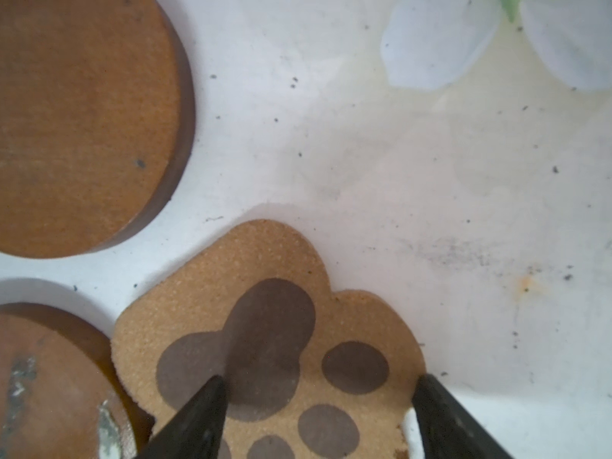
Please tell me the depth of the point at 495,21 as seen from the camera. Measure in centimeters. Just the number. 9.1
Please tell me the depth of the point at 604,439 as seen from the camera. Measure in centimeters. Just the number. 8.9
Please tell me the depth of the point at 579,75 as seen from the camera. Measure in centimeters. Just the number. 8.9
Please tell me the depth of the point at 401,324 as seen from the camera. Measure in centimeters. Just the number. 9.1
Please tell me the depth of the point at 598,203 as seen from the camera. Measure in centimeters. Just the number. 8.9
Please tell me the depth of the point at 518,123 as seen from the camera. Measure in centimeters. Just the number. 9.1
